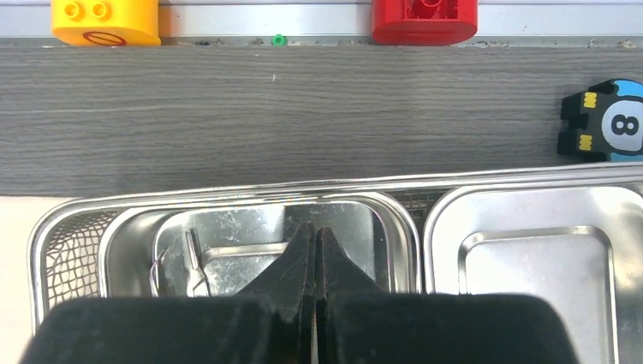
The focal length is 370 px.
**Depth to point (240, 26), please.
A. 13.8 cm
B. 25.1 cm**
B. 25.1 cm

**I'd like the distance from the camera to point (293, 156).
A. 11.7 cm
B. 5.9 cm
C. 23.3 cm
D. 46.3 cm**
C. 23.3 cm

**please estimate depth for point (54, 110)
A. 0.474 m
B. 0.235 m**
B. 0.235 m

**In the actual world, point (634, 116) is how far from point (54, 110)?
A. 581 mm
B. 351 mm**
B. 351 mm

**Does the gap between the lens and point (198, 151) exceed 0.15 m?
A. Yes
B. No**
A. Yes

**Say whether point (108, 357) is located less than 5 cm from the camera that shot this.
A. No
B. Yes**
B. Yes

